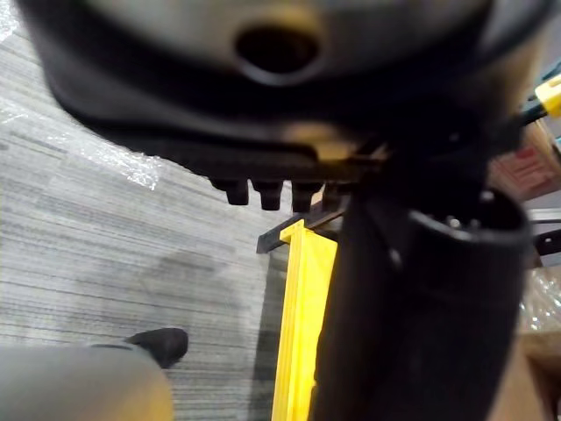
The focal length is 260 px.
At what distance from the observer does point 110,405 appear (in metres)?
0.097

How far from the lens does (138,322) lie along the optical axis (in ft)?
1.738

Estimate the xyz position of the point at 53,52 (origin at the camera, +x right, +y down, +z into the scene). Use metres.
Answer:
(-0.039, -0.028, 0.042)

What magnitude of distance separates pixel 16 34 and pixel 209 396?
2.903ft

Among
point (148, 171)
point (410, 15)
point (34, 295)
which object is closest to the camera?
point (410, 15)

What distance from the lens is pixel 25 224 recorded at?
0.472 m

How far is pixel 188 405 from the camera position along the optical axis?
543mm

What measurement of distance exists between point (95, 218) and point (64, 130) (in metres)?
0.201

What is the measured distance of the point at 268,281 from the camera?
28.74 inches

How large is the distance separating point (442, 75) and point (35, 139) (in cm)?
72.5

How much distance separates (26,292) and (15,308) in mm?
29

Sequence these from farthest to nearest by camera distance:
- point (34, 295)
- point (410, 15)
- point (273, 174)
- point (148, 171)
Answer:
point (148, 171), point (34, 295), point (273, 174), point (410, 15)

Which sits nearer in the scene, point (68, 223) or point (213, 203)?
point (68, 223)

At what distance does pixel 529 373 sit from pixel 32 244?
31.45 inches

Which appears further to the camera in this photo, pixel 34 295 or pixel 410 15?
pixel 34 295

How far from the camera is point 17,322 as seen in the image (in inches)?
17.13

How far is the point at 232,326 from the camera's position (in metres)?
0.637

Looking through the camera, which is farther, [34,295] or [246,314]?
[246,314]

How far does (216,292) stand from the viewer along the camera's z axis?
63.6 centimetres

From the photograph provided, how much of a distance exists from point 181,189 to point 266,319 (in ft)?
1.307

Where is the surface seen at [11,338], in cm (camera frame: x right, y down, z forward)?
(-46.3, 18.8, 42.6)

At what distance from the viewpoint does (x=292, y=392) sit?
45.2cm

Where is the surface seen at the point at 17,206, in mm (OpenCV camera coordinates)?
(-498, -34, 473)
